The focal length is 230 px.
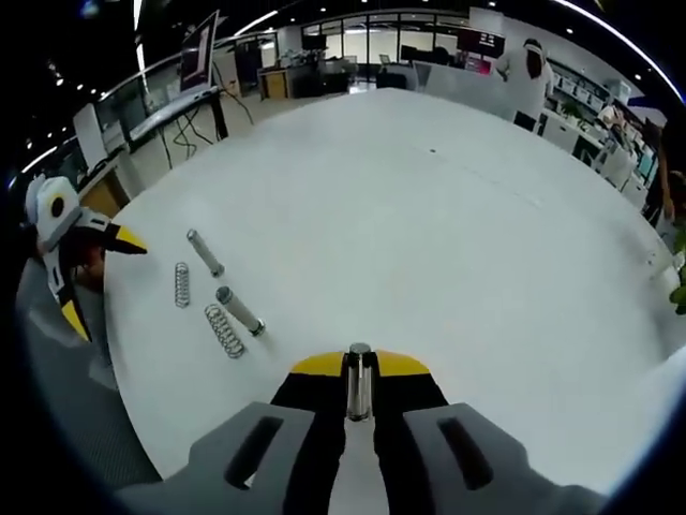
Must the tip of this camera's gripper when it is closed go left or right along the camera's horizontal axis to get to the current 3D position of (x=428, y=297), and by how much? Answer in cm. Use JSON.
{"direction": "right", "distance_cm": 6.2}

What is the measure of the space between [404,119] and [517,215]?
388mm

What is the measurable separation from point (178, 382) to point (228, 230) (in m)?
0.189

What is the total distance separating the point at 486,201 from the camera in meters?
0.273

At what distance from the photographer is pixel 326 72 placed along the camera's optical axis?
330.9 centimetres

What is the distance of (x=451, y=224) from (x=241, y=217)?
0.854ft

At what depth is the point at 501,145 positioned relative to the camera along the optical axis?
1.393 feet

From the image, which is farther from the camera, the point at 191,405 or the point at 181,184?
the point at 181,184

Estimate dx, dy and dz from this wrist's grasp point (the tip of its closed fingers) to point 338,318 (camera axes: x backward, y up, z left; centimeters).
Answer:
(-5.3, 1.1, 1.5)

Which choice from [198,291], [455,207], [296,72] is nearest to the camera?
[198,291]

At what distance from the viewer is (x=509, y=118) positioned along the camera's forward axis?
0.693 m

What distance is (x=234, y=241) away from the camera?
24.1 centimetres

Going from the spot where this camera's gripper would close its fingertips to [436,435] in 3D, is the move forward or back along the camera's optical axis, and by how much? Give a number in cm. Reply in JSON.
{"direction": "back", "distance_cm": 8.2}

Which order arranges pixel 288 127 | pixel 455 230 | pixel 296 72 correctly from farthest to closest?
pixel 296 72 > pixel 288 127 > pixel 455 230

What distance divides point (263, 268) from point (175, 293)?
0.375ft

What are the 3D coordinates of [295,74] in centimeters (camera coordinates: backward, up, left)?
(-315.9, 337.4, 105.4)

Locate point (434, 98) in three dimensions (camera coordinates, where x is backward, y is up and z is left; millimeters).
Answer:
(-735, 653, -345)

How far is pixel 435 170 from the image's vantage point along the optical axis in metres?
0.325

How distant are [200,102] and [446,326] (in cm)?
70.6

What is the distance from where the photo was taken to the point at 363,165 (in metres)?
0.334

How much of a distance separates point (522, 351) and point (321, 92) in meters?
4.672

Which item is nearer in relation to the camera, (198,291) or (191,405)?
(191,405)

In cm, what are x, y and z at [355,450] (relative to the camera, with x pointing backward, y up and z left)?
(-11.1, -13.1, -0.2)

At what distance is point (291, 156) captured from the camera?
0.373m

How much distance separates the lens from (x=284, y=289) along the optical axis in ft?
0.649

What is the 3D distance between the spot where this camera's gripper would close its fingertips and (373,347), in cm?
3.9

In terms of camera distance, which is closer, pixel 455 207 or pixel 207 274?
pixel 207 274
